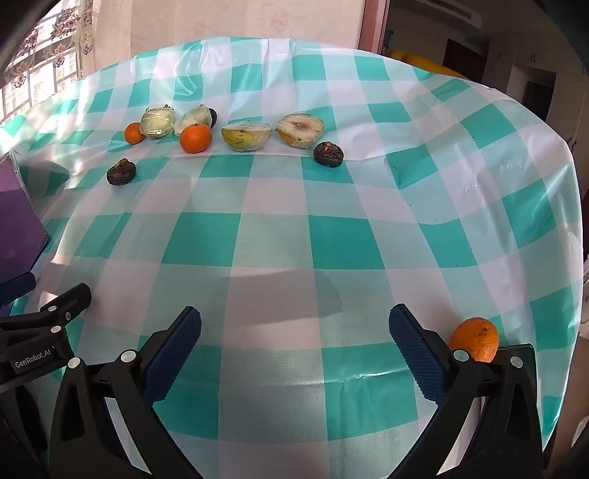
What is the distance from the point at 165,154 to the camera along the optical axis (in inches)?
10.23

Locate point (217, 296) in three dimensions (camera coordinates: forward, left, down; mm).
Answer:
(137, 50, 33)

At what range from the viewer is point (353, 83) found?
297 mm

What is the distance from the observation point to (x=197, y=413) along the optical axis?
0.286 ft

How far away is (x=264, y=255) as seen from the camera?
0.531 ft

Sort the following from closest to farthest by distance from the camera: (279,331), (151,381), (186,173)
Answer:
1. (151,381)
2. (279,331)
3. (186,173)

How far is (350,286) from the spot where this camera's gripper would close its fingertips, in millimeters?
43

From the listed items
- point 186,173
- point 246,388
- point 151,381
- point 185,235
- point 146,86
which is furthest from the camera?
point 146,86

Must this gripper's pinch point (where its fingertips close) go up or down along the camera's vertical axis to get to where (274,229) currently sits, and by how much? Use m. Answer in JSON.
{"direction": "up", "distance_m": 0.048}

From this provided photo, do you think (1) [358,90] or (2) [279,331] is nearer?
(2) [279,331]

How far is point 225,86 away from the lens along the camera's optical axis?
311 mm

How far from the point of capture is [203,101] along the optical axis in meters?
0.320

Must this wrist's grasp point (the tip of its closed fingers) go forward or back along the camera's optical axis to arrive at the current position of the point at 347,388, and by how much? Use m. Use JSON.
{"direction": "back", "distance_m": 0.024}

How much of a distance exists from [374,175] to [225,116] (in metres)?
0.261

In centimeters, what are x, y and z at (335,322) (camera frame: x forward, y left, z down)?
(13.2, -2.4, 4.7)

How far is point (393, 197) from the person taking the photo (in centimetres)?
23.1

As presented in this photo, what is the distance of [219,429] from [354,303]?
4.45 inches

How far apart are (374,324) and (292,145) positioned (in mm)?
235

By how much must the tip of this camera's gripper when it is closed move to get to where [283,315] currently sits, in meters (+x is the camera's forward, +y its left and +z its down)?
(0.004, 0.009, 0.006)

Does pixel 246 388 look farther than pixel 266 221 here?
No

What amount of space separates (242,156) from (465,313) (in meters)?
0.286

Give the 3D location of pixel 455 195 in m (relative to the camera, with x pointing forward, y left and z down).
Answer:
(0.197, -0.171, -0.053)

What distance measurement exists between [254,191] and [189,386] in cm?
17.4

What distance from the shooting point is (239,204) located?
19.8 centimetres

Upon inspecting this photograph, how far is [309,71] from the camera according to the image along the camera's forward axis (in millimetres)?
296

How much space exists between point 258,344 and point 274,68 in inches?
15.76

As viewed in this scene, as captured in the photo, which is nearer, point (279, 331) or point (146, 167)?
point (279, 331)
